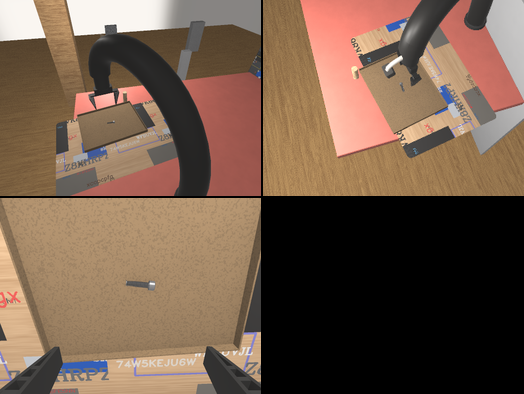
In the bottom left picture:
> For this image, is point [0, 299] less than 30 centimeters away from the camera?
Yes.
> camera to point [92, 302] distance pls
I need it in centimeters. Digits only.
20.8
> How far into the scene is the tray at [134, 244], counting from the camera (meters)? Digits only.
0.182
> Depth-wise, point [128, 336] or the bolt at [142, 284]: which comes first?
bolt at [142, 284]
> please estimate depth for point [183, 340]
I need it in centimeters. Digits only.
23.3
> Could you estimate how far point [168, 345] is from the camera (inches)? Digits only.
9.3
